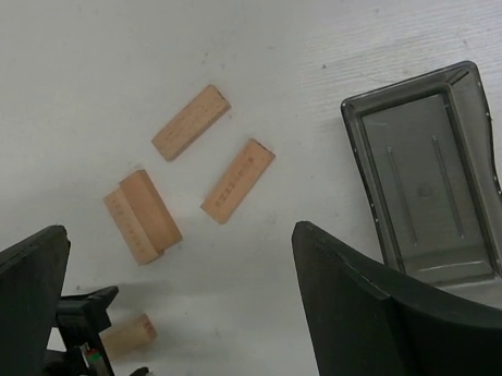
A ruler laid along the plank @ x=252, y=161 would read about 7.4 cm.
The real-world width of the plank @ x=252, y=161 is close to 2.5 cm.
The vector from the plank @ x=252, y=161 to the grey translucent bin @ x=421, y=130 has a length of 13.1 cm.
